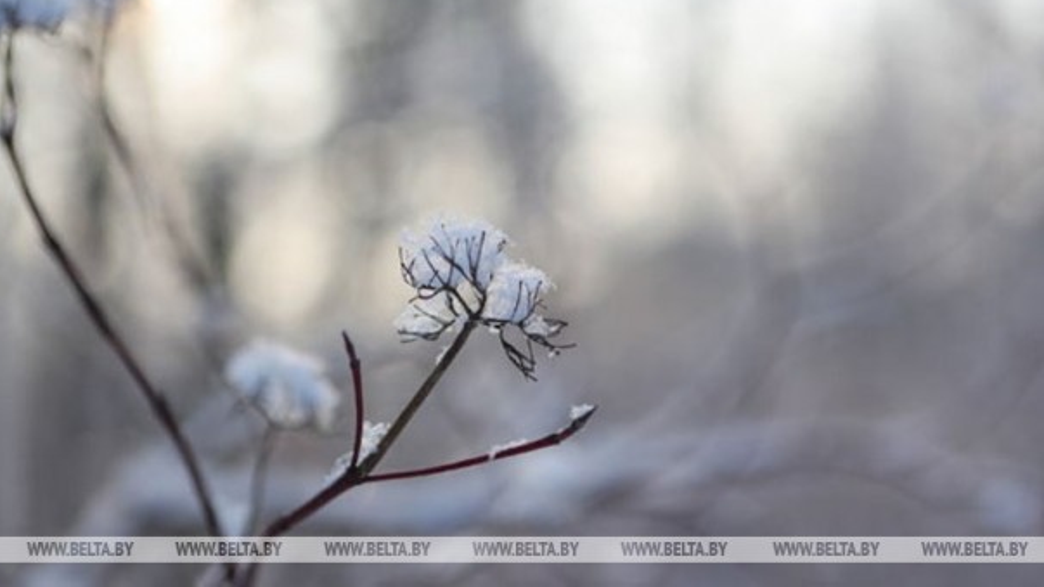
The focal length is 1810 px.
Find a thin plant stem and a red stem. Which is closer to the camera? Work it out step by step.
Thin plant stem: pixel (68, 262), depth ~ 40.6 cm
Red stem: pixel (489, 456), depth ~ 36.6 cm
Compare the depths: 36.6 < 40.6
Answer: red stem
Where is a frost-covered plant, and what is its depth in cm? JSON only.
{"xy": [12, 21], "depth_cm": 40.7}
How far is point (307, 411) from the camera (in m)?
0.433
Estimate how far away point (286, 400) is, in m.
0.432
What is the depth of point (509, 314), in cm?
34.4
